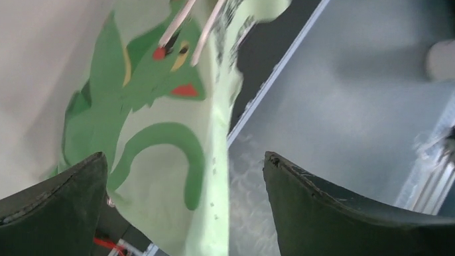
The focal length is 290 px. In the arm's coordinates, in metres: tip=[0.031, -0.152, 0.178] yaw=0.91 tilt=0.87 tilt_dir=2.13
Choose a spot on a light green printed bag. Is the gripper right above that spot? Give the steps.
Light green printed bag: at (148, 114)
Where the gripper would land: (177, 154)
Gap right in the image ~ -0.009 m
Gap up in the image ~ 0.021 m
Image right, in the arm's axes = (cos(yaw), sin(yaw)) = (cos(0.91), sin(0.91)) = (0.614, 0.790)
Image up, in the arm's axes = (-sin(yaw), cos(yaw)) = (-0.790, 0.614)
Move = gap right * image right + gap up * image up = -0.009 * (0.614, 0.790) + 0.021 * (-0.790, 0.614) = (-0.022, 0.006) m
Goal = tip + move = (0.031, -0.152) + (-0.022, 0.006) = (0.009, -0.146) m
Length of the move = sqrt((-0.022)**2 + 0.006**2) = 0.023 m
Lined up (within 0.02 m)? 0.023 >= 0.02, so no
